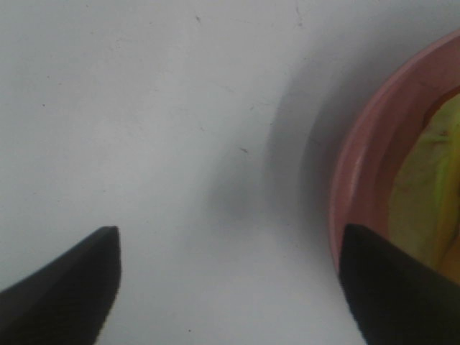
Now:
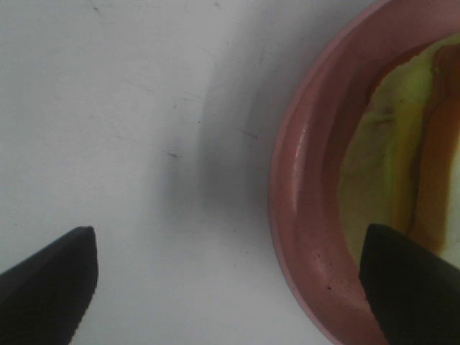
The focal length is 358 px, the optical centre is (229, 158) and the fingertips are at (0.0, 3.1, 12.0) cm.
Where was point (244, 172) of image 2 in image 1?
[304, 173]
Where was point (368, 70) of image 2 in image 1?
[429, 95]
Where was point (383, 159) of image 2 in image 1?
[435, 175]
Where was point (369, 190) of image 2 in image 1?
[419, 201]
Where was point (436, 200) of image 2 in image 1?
out of view
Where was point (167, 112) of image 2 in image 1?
[244, 112]
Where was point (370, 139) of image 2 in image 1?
[425, 156]
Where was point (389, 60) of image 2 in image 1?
[448, 88]
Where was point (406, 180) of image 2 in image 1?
[455, 195]
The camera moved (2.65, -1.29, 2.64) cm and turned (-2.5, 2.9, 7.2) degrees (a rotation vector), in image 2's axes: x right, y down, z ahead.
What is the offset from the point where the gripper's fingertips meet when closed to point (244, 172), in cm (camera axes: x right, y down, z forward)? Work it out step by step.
Match in image 1: (304, 173)
Lens distortion: small
Without the rotation = (304, 173) rotated by (2.5, -2.9, -7.2) degrees = (286, 149)
Shift in x = 286 − 244 = 42 px
Pixels from centre = 286 − 229 = 57 px
Depth = (focal length × move right − pixels from centre × move ahead) ÷ shift = (358 × 2.65 − 57 × 2.64) ÷ 42 = (948.7 − 150.48) ÷ 42 = 798.22 ÷ 42 = 19.0 cm
Right of the camera = (x − centre x) × depth ÷ focal length = (244 − 229) × 19.0 ÷ 358 = 0.8 cm
Down from the camera = (y − centre y) × depth ÷ focal length = (172 − 158) × 19.0 ÷ 358 = 0.7 cm
From the fingertips = (right, down, depth) − fingertips = (0.8, 0.7, 19.0) − (0.0, 3.1, 12.0) = (0.8, -2.4, 7.0) cm
Would closing now pinch that exact spot? no
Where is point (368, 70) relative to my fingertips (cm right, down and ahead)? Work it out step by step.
Match in image 1: (429, 95)
Lens distortion: small
Without the rotation = (429, 95) rotated by (2.5, -2.9, -7.2) degrees = (398, 57)
Shift in x = 398 − 368 = 30 px
Pixels from centre = 398 − 229 = 169 px
Depth = (focal length × move right − pixels from centre × move ahead) ÷ shift = (358 × 2.65 − 169 × 2.64) ÷ 30 = (948.7 − 446.16) ÷ 30 = 502.54 ÷ 30 = 16.8 cm
Right of the camera = (x − centre x) × depth ÷ focal length = (368 − 229) × 16.8 ÷ 358 = 6.5 cm
Down from the camera = (y − centre y) × depth ÷ focal length = (70 − 158) × 16.8 ÷ 358 = -4.1 cm
From the fingertips = (right, down, depth) − fingertips = (6.5, -4.1, 16.8) − (0.0, 3.1, 12.0) = (6.5, -7.2, 4.8) cm
Would closing now pinch that exact spot? no
